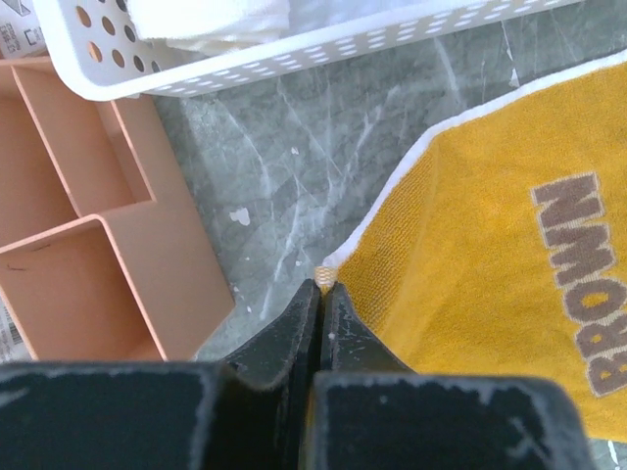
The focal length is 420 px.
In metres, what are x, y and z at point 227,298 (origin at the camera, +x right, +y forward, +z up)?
(-0.055, 0.278, -0.041)

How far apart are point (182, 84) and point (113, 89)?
0.091 ft

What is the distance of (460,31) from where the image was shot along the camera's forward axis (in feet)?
0.75

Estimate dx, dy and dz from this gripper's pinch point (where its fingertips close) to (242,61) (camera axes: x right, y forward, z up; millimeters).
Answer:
(-33, 21, 87)

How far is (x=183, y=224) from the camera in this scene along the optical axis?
0.25 meters

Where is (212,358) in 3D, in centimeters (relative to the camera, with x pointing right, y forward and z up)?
(-6.9, 29.7, -8.6)

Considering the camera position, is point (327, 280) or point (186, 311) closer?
point (327, 280)

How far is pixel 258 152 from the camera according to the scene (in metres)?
0.26

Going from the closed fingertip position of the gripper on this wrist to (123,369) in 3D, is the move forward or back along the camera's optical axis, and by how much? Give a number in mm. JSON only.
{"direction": "back", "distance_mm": 114}

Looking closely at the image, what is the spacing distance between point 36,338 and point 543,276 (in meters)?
0.28

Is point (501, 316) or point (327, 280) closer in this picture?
point (327, 280)

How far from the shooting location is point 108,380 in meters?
0.03

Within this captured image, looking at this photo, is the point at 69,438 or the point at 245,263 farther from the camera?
the point at 245,263

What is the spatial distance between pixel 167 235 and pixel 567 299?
0.24 meters

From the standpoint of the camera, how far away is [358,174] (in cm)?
25.5

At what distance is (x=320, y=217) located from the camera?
0.866 ft

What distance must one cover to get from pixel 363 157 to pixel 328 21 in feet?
0.26

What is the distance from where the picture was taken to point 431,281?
9.42 inches

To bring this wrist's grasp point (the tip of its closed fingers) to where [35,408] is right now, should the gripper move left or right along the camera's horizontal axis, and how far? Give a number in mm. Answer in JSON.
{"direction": "left", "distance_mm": 26}

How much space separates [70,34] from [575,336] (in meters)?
0.31

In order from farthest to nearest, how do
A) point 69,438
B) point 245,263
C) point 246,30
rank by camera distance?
point 245,263 > point 246,30 > point 69,438

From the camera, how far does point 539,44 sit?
0.22m

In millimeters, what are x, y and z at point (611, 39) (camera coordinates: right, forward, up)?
(163, 218, 107)

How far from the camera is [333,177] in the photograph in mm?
258

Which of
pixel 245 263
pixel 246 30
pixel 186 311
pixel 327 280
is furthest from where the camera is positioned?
pixel 245 263

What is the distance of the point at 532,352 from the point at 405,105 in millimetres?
170

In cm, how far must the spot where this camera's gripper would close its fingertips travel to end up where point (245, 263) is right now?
13.8
